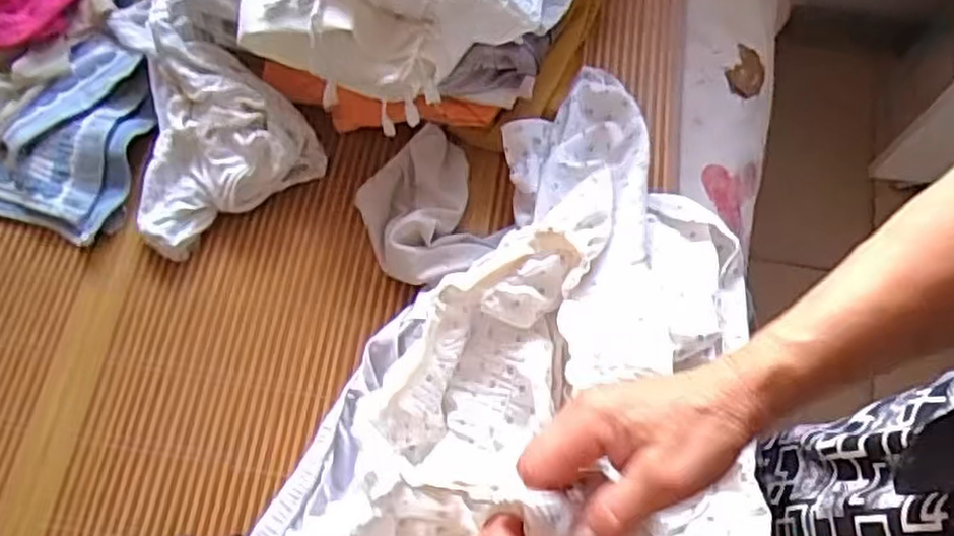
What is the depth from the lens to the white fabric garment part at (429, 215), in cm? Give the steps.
Opposite edges: (403, 147), (465, 269)
True size across the line of sight: about 11.8 cm
Size in the image = sqrt((465 - 403)^2 + (269 - 147)^2) = 137 px
Focal length: about 720 px
Depth = focal length * true size / size in the image = 720 * 11.8 / 137 = 62.0 cm
